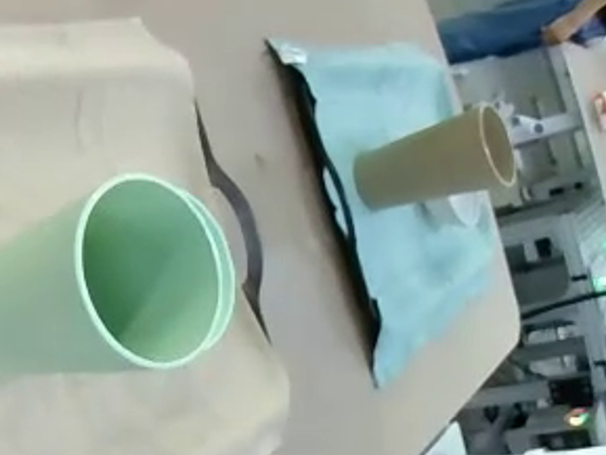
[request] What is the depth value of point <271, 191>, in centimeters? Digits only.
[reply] 70
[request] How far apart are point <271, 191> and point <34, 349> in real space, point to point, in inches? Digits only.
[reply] 16
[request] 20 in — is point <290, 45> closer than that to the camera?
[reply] Nope.
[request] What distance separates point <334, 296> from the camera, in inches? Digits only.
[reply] 30
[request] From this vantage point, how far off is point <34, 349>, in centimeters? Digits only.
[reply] 32
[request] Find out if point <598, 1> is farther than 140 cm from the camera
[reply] Yep.
